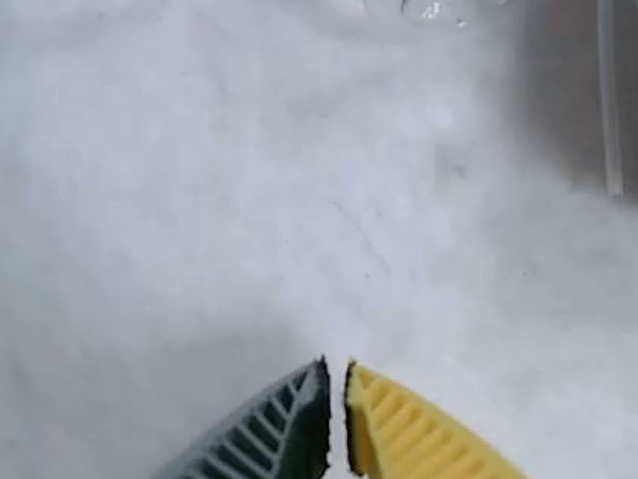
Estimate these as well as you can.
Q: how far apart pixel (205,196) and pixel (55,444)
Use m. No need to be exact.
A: About 0.07 m apart.
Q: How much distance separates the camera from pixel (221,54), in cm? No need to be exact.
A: Close to 18 cm.
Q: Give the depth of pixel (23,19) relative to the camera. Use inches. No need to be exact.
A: Looks like 7 in.
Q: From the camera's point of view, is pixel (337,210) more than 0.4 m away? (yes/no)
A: No
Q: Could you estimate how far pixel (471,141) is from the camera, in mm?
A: I'd estimate 169 mm.
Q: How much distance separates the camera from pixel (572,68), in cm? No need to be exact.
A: The depth is 17 cm.
